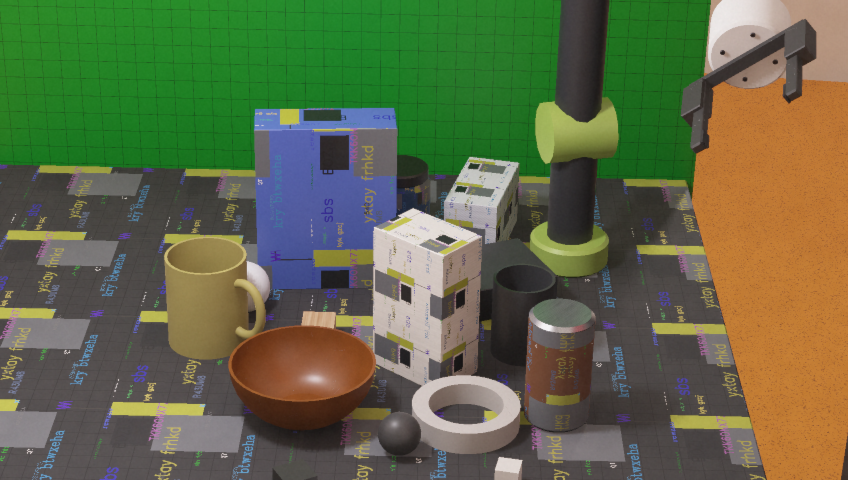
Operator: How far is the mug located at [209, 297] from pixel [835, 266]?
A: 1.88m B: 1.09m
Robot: A
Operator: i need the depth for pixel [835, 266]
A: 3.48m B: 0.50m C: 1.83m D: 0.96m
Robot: A
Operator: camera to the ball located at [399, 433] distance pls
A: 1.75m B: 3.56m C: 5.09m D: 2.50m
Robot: A
